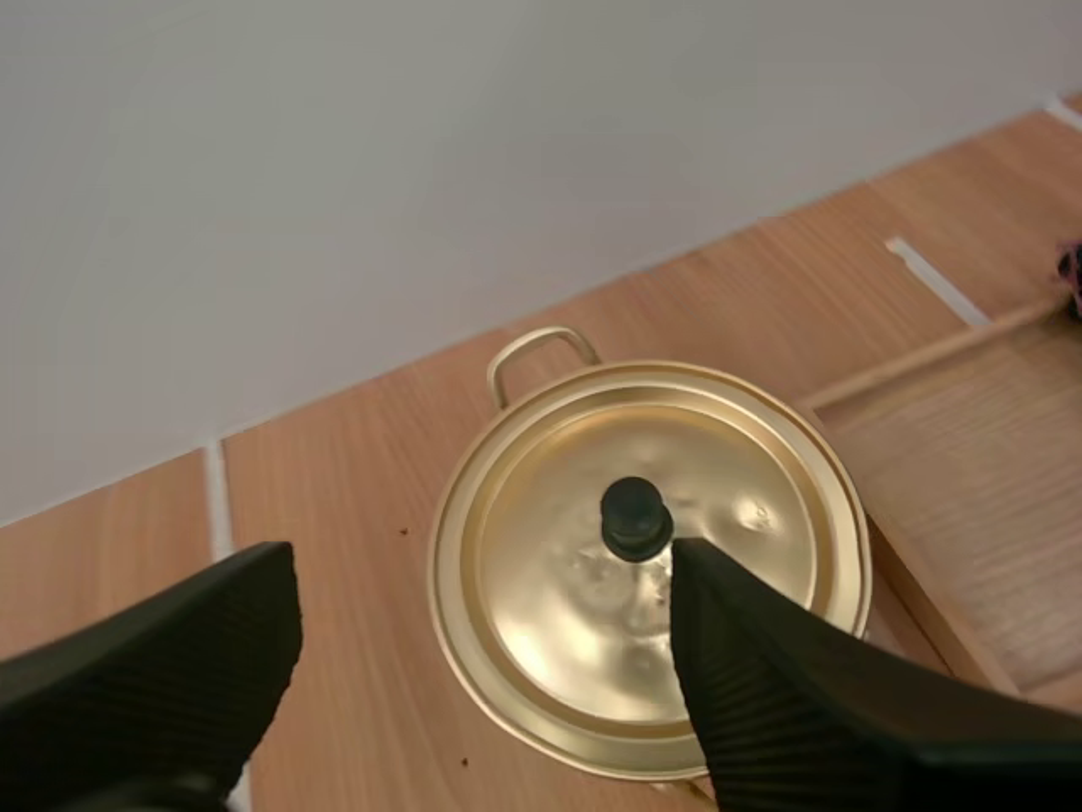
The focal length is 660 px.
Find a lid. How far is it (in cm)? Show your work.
Position in the image: (743, 493)
Edge pixels: (477, 705), (800, 416)
Size in the image = sqrt((800 - 477)**2 + (705 - 416)**2) = 433 px
True size ~ 16.9 cm
Depth = focal length * true size / size in the image = 660 * 16.9 / 433 = 25.8 cm
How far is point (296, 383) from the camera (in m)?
0.411
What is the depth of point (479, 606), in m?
0.259
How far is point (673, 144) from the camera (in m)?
0.370
